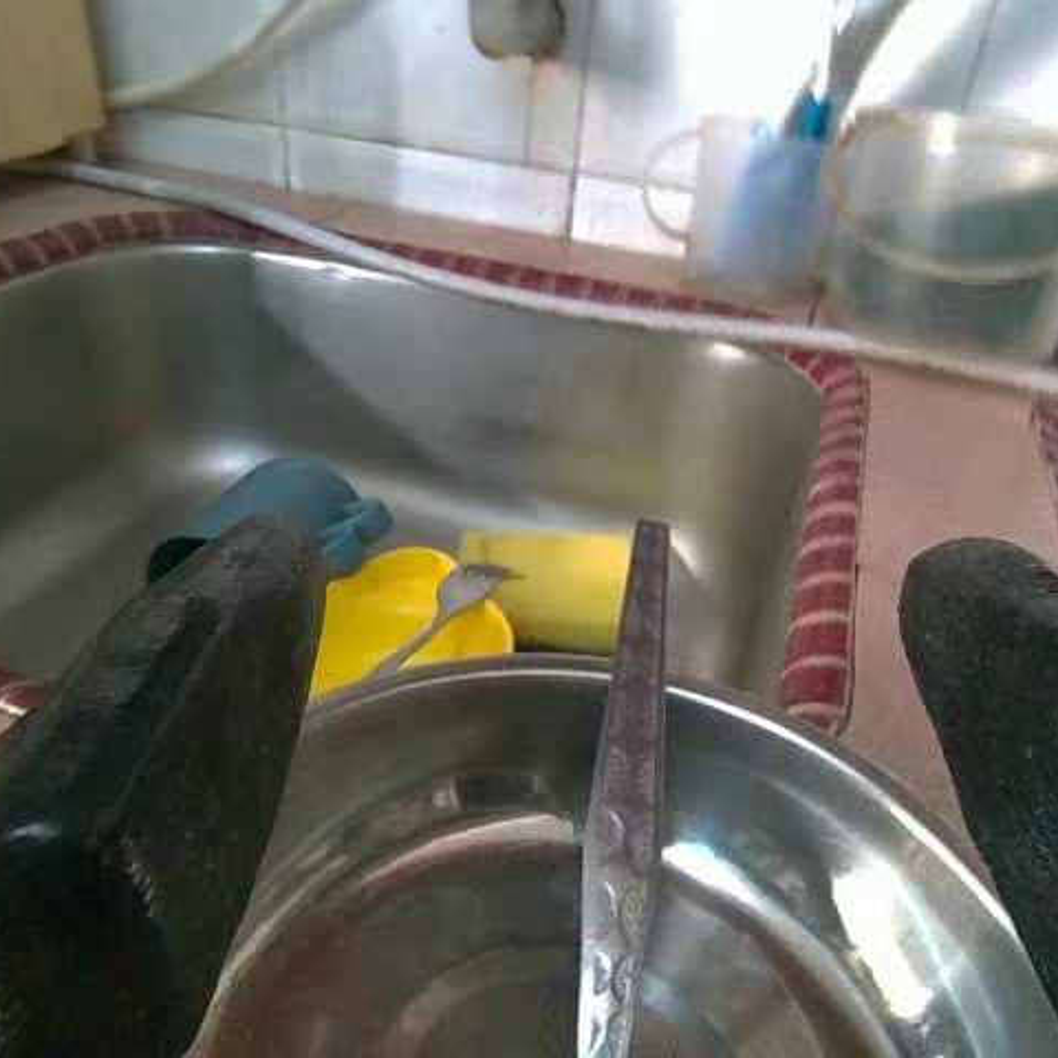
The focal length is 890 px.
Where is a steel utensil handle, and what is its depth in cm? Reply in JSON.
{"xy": [627, 770], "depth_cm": 15.2}
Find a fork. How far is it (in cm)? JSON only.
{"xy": [468, 585], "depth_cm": 39.1}
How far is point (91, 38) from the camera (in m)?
0.559
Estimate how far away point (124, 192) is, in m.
0.530
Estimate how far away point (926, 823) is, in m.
0.143
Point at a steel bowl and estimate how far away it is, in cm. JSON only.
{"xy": [825, 924], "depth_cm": 15.2}
